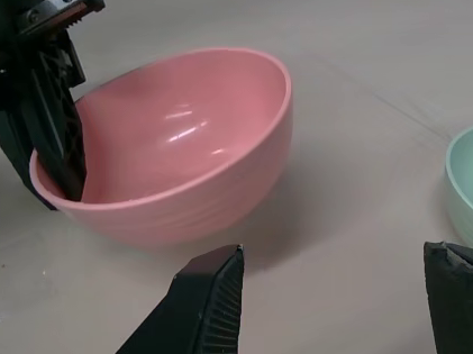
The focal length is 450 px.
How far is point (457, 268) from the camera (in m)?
0.081
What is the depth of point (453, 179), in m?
0.267
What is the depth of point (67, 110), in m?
0.228
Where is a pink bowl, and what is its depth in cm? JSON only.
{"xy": [189, 134], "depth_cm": 29.3}
